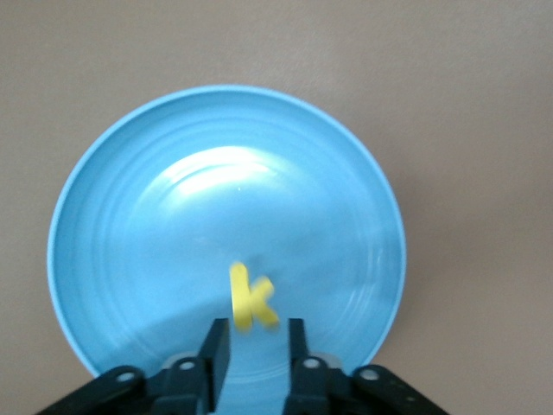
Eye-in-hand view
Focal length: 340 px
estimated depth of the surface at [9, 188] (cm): 19.9
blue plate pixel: [129, 216]
